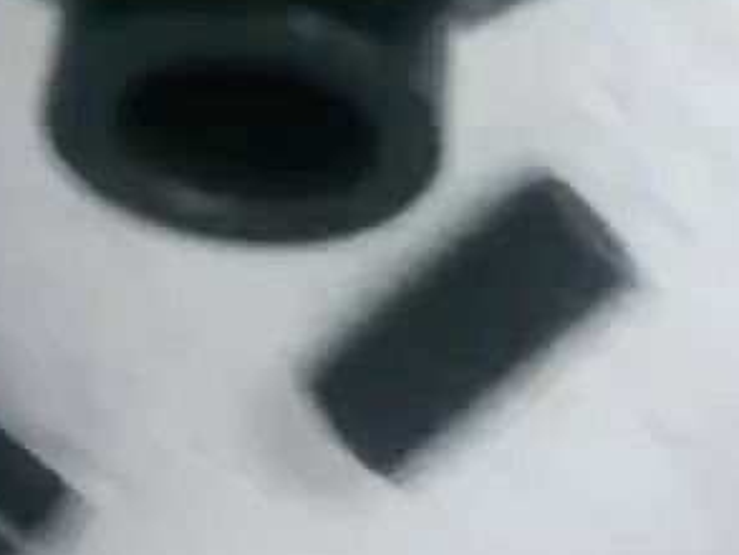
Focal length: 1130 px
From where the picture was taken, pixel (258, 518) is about 10.5 inches away.
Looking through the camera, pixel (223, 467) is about 10.6 inches away.
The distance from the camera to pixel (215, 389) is 10.7 inches.
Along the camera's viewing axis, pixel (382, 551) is 10.3 inches out.
